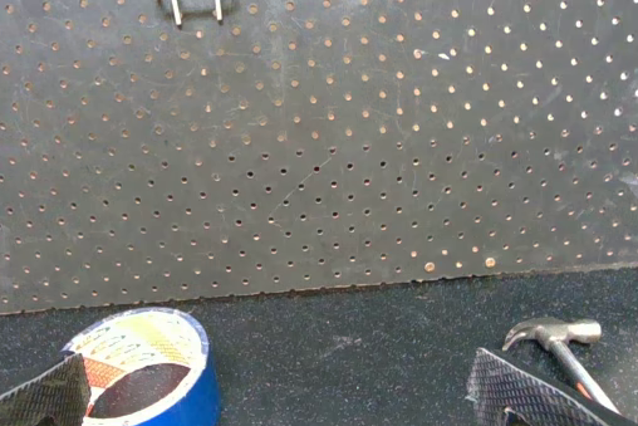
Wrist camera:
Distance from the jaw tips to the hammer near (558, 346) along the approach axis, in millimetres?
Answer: 132 millimetres
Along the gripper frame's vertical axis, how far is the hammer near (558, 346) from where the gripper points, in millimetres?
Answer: 122 millimetres down
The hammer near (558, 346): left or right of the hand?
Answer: right
